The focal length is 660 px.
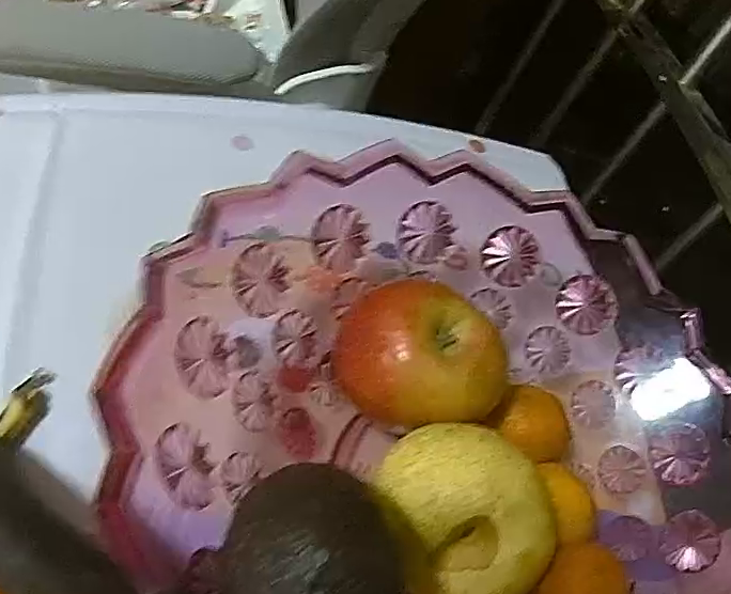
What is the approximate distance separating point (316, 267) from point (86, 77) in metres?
0.220

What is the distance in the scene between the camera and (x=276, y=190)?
0.856ft

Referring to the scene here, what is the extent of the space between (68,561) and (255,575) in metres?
0.064

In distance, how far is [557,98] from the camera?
0.675 meters

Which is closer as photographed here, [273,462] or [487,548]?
[487,548]

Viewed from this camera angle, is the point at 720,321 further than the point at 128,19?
Yes

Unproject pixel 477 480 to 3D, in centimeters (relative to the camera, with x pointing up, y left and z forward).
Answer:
(-5.9, -3.7, 20.9)

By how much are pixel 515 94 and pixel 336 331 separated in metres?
0.588

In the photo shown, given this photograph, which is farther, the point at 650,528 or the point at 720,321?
the point at 720,321

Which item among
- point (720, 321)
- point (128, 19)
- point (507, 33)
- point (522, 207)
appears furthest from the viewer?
point (507, 33)

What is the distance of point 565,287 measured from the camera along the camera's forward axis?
0.315 m

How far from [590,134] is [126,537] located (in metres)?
0.585

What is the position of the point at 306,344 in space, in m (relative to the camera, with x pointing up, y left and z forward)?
(-0.020, 0.025, 0.275)

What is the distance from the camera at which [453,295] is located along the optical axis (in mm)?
262

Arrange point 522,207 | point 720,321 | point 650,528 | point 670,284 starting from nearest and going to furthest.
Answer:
point 650,528 < point 522,207 < point 720,321 < point 670,284

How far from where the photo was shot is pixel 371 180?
28.7cm

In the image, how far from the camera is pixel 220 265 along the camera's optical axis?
0.241 metres

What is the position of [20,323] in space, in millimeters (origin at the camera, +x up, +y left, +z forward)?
(-4, 153, 267)

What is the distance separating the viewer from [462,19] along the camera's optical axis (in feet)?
2.608

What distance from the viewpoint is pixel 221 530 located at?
0.202 m

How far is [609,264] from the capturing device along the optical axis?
30.9 cm

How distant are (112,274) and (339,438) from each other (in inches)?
5.18

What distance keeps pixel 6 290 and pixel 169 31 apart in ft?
0.710
